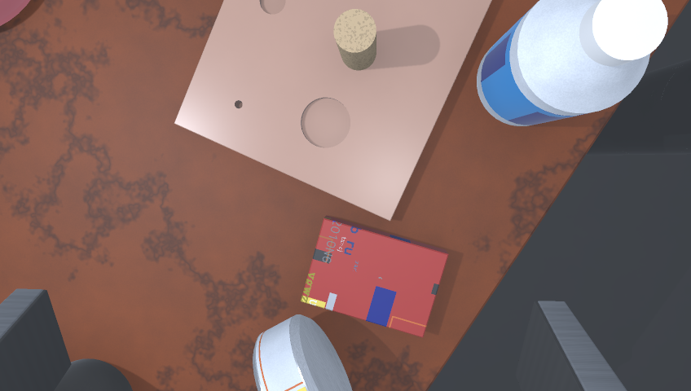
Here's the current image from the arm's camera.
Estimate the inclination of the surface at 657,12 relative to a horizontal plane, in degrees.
0 deg

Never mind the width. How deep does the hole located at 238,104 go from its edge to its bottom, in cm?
1.2 cm

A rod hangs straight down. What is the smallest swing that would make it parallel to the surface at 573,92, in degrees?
34 deg

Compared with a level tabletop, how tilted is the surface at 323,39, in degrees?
0 deg

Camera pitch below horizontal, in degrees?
84 deg

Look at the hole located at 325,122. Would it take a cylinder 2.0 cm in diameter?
Yes

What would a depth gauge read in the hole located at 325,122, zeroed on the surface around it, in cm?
0.4 cm

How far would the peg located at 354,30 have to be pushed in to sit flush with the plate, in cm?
5.8 cm

